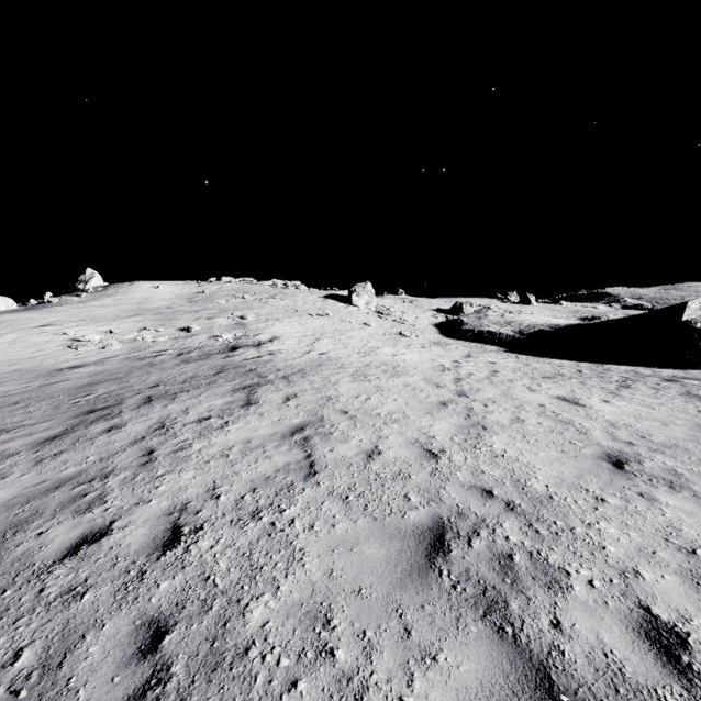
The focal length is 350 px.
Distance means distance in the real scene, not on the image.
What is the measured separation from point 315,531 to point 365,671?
1.76 meters

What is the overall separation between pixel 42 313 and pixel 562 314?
64.4 m

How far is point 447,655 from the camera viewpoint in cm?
270

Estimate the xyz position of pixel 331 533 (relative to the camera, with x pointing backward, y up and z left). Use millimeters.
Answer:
(-4221, -2200, 232)

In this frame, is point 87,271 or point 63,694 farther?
point 87,271

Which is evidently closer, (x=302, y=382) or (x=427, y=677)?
(x=427, y=677)

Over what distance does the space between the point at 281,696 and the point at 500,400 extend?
913 cm

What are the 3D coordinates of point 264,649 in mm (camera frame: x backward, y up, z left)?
(-2808, -2396, 690)

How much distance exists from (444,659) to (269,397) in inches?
310

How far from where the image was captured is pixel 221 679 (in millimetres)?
2595

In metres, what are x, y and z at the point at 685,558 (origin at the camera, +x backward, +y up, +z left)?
(-3.61, -2.14, -3.43)

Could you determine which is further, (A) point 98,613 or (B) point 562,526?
(B) point 562,526

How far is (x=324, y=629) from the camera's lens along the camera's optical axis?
9.73 ft

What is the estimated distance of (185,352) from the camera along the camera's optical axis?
18.6 meters

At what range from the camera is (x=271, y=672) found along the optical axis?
263 cm

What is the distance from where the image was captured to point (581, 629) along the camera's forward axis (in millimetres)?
2862

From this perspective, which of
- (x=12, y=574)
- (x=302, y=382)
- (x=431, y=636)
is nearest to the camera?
(x=431, y=636)

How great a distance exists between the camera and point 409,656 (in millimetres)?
2701

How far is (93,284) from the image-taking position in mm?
47842

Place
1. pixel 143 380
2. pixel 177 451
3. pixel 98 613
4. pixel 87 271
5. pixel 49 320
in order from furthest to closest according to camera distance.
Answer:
pixel 87 271, pixel 49 320, pixel 143 380, pixel 177 451, pixel 98 613

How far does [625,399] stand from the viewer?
11.2m

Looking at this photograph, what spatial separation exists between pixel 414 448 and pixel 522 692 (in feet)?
13.4

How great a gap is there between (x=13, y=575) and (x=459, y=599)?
468 centimetres
